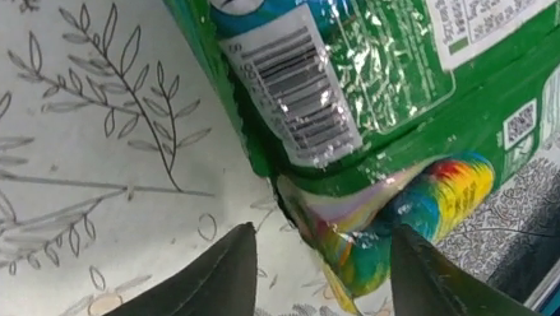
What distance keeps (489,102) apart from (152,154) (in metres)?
0.081

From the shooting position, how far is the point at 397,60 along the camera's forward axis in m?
0.110

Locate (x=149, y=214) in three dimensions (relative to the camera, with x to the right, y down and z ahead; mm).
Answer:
(-32, 14, 139)

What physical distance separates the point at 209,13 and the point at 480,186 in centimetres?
9.2

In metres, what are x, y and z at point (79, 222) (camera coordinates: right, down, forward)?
(-0.045, 0.015, 0.129)

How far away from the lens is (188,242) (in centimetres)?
15.2

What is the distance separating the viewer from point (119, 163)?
126 millimetres

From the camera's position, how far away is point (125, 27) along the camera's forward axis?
0.109 meters

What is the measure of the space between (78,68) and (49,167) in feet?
0.075

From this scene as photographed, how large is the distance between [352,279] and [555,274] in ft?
0.556

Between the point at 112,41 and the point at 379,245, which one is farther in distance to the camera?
the point at 379,245

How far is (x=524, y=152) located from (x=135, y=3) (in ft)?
0.372

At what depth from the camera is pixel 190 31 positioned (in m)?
0.101

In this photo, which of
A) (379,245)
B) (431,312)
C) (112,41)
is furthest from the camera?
(379,245)

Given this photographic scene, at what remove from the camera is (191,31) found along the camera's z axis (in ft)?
0.330

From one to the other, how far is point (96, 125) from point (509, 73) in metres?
0.094

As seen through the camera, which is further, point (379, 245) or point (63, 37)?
point (379, 245)

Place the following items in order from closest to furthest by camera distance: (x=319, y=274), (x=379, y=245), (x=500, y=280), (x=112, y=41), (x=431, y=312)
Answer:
(x=431, y=312) < (x=112, y=41) < (x=379, y=245) < (x=319, y=274) < (x=500, y=280)

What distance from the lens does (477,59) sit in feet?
0.393

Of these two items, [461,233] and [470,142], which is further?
[461,233]

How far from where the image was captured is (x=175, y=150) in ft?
0.432

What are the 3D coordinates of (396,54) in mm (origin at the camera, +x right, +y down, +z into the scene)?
(23, -21, 109)

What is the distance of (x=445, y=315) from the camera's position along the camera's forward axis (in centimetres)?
8.4
